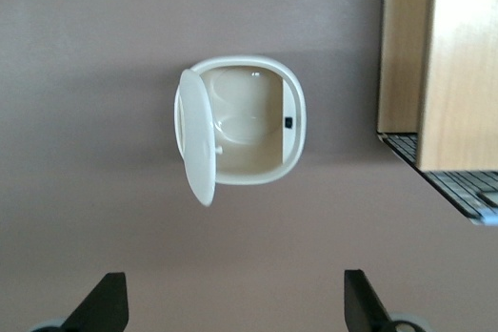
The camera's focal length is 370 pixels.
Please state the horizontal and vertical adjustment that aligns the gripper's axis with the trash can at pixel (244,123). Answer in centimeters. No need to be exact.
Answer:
left 2; up 3
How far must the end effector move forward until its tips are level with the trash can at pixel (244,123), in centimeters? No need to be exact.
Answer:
35
